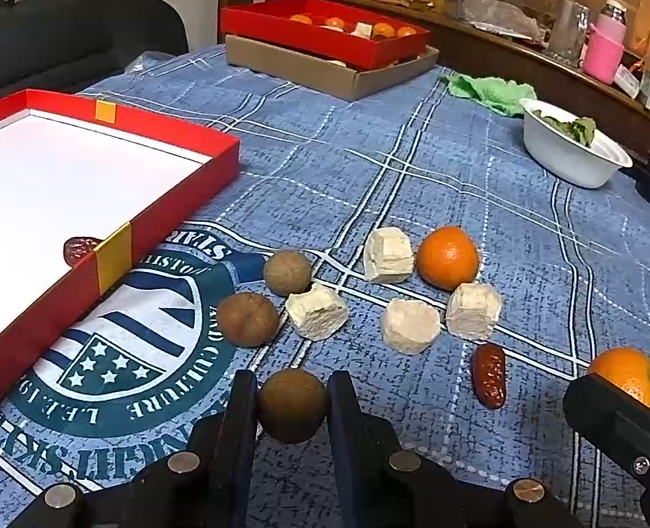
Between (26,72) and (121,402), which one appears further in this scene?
(26,72)

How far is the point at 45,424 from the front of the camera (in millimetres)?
124

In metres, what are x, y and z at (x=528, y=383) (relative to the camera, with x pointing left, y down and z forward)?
(-0.104, 0.058, 0.181)

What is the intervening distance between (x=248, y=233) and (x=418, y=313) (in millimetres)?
107

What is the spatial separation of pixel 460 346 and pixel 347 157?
18.7cm

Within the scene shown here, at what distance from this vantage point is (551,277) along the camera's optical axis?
244 mm

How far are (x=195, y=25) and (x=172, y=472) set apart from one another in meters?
1.720

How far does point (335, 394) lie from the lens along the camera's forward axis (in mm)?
107

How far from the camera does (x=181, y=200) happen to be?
0.218 meters

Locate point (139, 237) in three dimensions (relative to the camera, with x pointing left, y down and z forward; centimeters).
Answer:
(9.4, -1.4, 19.1)

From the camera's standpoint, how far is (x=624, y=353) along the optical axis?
10.5 cm

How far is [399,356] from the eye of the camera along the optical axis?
0.181 m

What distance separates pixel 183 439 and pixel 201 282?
0.079 metres

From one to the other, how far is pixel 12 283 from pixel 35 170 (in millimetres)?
124

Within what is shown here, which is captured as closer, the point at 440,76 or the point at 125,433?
the point at 125,433

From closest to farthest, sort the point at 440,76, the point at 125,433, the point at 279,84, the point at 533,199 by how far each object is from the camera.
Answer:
the point at 125,433
the point at 533,199
the point at 279,84
the point at 440,76

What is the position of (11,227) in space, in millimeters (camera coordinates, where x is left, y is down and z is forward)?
(187, -25, 192)

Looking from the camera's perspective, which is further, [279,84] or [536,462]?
[279,84]

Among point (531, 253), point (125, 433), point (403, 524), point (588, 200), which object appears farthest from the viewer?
point (588, 200)

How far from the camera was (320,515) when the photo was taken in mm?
122

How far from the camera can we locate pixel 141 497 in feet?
0.201

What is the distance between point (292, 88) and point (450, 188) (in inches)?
9.19

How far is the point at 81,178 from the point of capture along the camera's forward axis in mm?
241
